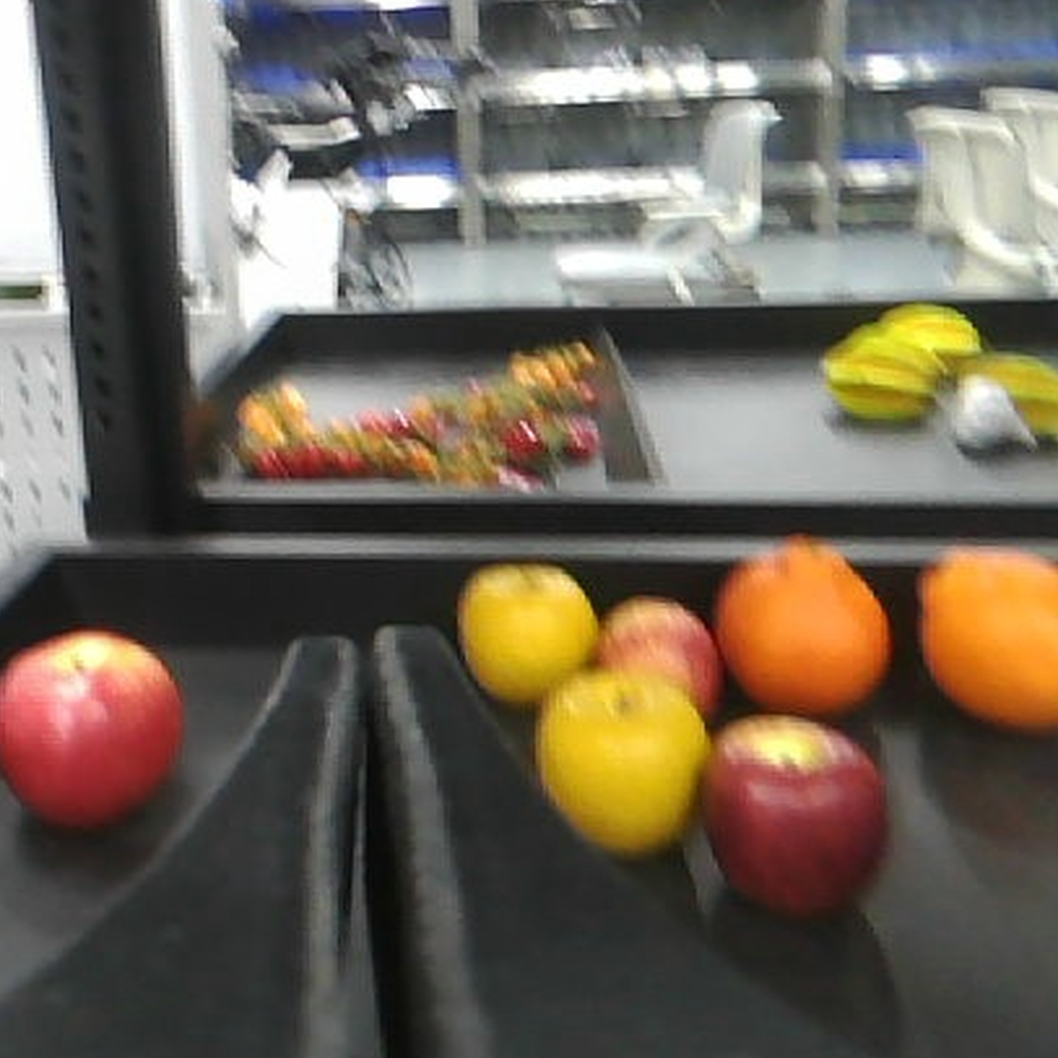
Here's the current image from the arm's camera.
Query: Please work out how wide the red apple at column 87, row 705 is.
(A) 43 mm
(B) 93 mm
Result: B
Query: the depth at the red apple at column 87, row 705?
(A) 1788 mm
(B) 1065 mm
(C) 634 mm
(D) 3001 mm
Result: C
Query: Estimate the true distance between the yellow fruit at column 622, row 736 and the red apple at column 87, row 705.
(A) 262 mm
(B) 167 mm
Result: A
